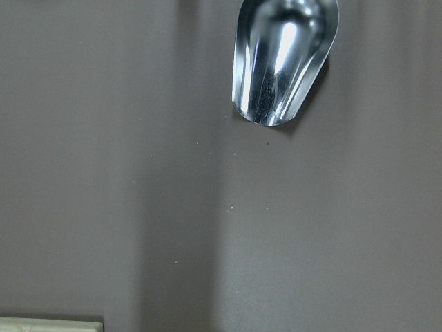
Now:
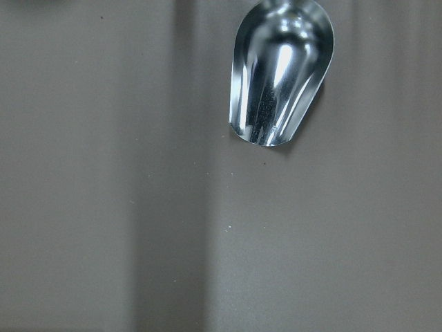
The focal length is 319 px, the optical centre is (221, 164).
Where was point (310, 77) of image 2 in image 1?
[314, 54]
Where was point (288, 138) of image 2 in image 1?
[291, 116]
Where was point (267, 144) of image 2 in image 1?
[270, 124]
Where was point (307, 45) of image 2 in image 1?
[312, 22]
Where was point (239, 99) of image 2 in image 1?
[242, 79]
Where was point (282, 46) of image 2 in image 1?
[285, 24]
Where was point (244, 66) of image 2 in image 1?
[247, 44]
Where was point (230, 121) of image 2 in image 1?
[233, 99]
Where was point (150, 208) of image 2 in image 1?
[152, 188]
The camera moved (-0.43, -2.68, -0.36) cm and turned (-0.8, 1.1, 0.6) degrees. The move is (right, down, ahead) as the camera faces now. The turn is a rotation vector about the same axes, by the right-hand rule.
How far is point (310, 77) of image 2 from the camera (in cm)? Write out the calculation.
Match in image 1: (314, 54)
Lens distortion: small
Corrected for the turn = (314, 54) rotated by (0.8, -1.1, -0.6) degrees = (307, 49)
Disparity in y = 49 − 77 = -28 px
Pixels from centre = 49 − 164 = -115 px
Depth = (focal length × move down − pixels from centre × move ahead) / disparity = (319 × (-2.68) − (-115) × (-0.36)) / (-28) = (-854.92 − 41.4) / (-28) = -896.32 / (-28) = 32.0 cm
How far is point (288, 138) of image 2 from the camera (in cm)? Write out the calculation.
Match in image 1: (291, 116)
Lens distortion: small
Corrected for the turn = (291, 116) rotated by (0.8, -1.1, -0.6) degrees = (284, 111)
Disparity in y = 111 − 138 = -27 px
Pixels from centre = 111 − 164 = -53 px
Depth = (focal length × move down − pixels from centre × move ahead) / disparity = (319 × (-2.68) − (-53) × (-0.36)) / (-27) = (-854.92 − 19.08) / (-27) = -874 / (-27) = 32.4 cm
